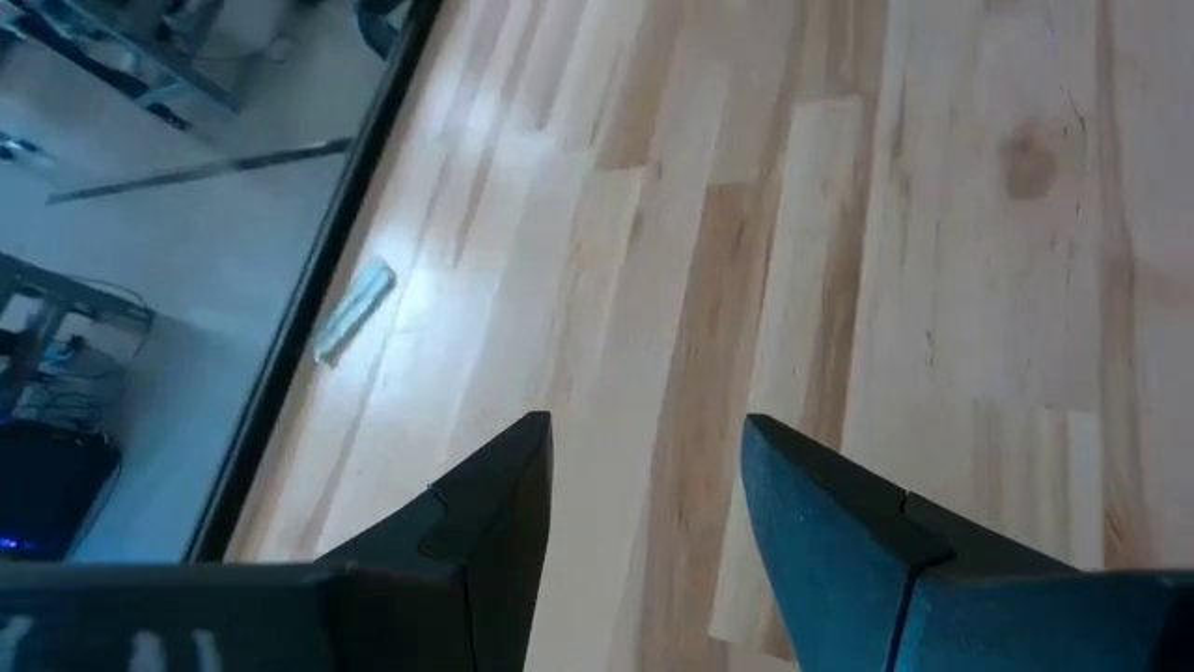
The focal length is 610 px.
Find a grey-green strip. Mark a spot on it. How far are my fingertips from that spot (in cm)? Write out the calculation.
Where the fingertips would meet: pixel (657, 448), depth ≈ 11.0 cm
Grey-green strip: pixel (355, 307), depth ≈ 46.9 cm
Ahead = object depth - fingertip depth = 46.9 - 11.0 = 35.9 cm
Right of the fingertips ≈ -20.2 cm
Down from the fingertips ≈ -4.7 cm
Total distance = sqrt(ahead^2 + right^2 + down^2) = sqrt(35.9^2 + (-20.2)^2 + (-4.7)^2) = 41.5 cm
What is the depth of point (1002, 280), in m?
0.25
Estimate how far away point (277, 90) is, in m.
3.05
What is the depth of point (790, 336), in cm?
28.9
